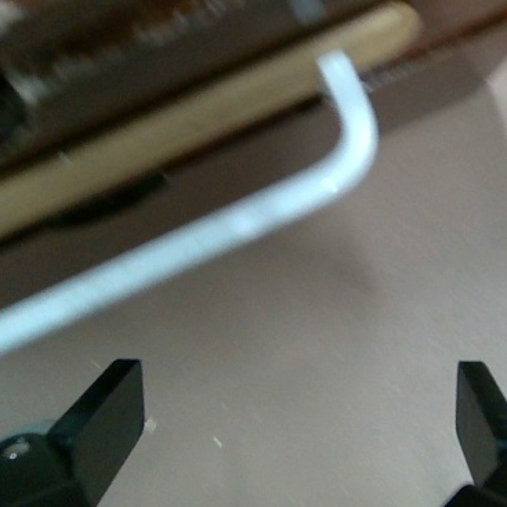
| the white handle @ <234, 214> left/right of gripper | left |
